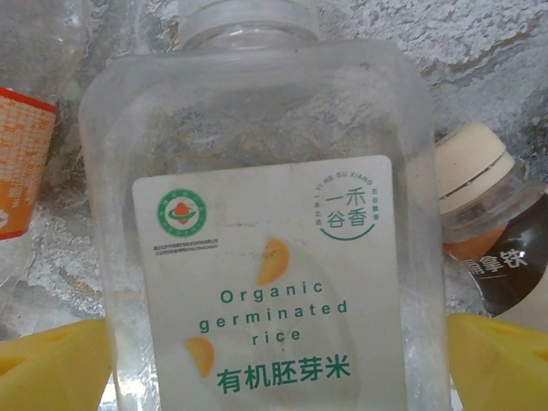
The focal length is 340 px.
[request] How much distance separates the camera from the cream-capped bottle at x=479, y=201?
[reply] 105 millimeters
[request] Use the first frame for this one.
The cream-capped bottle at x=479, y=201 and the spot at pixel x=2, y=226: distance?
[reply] 143 millimeters
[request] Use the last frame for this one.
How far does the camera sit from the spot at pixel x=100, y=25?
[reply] 122 millimeters
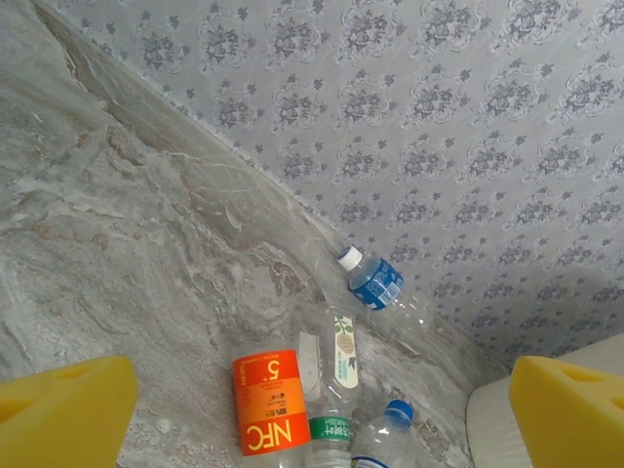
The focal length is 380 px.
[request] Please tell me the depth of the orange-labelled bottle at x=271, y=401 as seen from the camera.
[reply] 308 millimeters
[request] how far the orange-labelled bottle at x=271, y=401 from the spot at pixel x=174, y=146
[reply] 316 millimeters
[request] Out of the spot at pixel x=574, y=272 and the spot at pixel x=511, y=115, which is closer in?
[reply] The spot at pixel x=511, y=115
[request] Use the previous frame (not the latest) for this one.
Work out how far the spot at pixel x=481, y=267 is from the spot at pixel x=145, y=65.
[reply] 135 millimeters
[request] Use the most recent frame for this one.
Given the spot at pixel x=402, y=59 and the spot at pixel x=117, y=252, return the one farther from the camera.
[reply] The spot at pixel x=402, y=59
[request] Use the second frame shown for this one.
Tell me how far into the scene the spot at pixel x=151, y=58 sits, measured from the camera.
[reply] 487 millimeters
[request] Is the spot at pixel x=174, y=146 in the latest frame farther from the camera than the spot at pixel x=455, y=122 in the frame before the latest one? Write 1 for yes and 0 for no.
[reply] 1
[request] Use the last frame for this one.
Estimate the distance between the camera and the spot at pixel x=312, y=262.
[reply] 524 millimeters
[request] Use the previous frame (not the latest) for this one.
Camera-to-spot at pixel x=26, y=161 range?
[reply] 96 millimeters
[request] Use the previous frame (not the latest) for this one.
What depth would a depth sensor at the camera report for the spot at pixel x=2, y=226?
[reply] 95 millimeters
